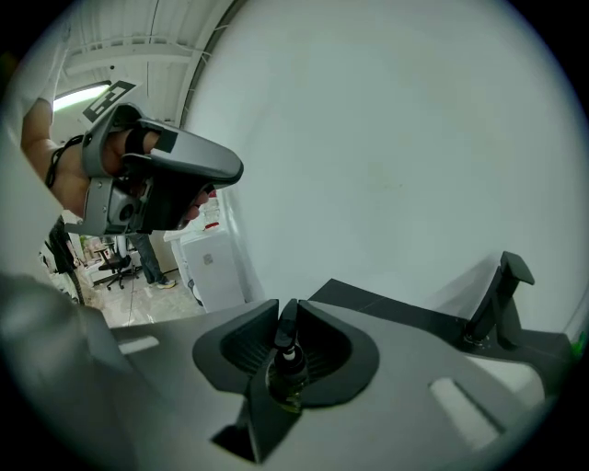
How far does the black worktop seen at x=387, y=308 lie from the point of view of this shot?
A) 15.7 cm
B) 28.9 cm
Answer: B)
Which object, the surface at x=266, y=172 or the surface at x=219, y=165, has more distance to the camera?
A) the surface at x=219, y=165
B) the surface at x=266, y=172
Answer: B)
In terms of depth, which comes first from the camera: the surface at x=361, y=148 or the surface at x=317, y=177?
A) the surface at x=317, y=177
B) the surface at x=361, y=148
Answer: B)
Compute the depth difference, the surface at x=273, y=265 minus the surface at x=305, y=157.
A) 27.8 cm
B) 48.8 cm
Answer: A)
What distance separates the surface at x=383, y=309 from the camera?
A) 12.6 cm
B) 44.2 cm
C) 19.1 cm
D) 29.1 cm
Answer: D)
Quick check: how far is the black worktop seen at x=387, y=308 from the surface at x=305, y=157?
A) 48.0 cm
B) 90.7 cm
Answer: A)
